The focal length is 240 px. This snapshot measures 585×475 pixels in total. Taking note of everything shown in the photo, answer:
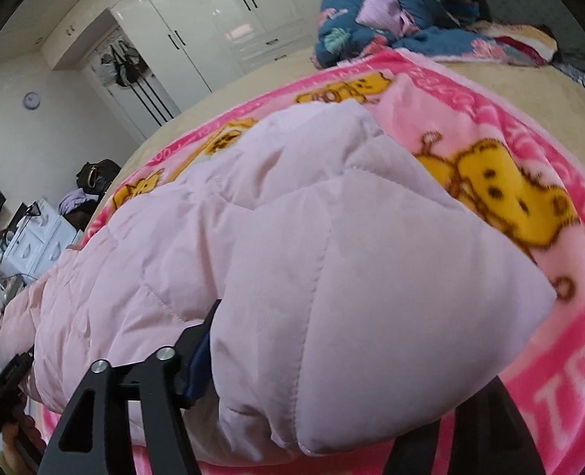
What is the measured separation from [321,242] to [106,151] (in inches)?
127.22

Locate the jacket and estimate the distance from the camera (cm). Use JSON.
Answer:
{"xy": [174, 255], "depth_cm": 12.3}

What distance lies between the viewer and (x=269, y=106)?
1.726 feet

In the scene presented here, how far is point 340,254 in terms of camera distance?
0.067m

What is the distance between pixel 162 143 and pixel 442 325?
1.193 meters

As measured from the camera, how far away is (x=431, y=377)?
44 mm

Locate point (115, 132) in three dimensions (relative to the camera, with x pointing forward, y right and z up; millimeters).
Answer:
(2353, -2336, 1421)

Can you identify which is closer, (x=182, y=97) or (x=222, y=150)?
(x=222, y=150)

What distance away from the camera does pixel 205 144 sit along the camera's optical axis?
546 millimetres

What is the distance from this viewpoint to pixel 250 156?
15.2cm

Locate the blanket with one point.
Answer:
(531,124)

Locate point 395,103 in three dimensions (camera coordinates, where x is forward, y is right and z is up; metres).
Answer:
(0.311, 0.160, 0.210)

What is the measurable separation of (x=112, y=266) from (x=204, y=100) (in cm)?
148.8

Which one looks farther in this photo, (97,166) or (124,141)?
(124,141)

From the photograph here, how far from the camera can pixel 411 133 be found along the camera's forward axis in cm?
25.3

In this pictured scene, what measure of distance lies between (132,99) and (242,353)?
143.64 inches

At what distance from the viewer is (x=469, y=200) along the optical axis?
167 mm

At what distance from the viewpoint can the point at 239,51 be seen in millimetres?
1877

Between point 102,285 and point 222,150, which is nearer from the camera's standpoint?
point 102,285
